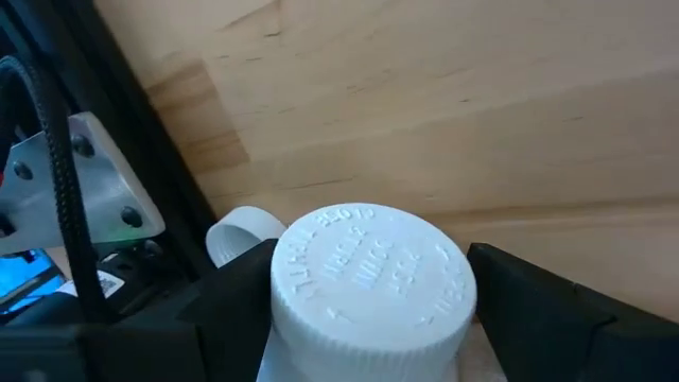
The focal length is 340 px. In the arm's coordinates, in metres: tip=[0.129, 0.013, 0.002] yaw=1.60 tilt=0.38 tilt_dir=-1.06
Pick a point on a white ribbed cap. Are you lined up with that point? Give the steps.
White ribbed cap: pixel (370, 278)
Spot straight below the gripper: (374, 254)
Gap right in the image: about 0.005 m
Gap up in the image: about 0.011 m (measured parallel to the ground, though from here the point appears below the landing spot)
Image right, in the arm's axes = (cos(yaw), sin(yaw)) = (cos(1.60), sin(1.60)) = (-0.029, 1.000)
Image up, in the arm's axes = (-sin(yaw), cos(yaw)) = (-1.000, -0.029)
Move = gap right * image right + gap up * image up = 0.005 * (-0.029, 1.000) + 0.011 * (-1.000, -0.029) = (-0.011, 0.005) m
Goal = tip + move = (0.129, 0.013) + (-0.011, 0.005) = (0.118, 0.018) m
Length of the move = sqrt((-0.011)^2 + 0.005^2) = 0.012 m
Lined up (within 0.02 m)? 0.012 < 0.02, so yes
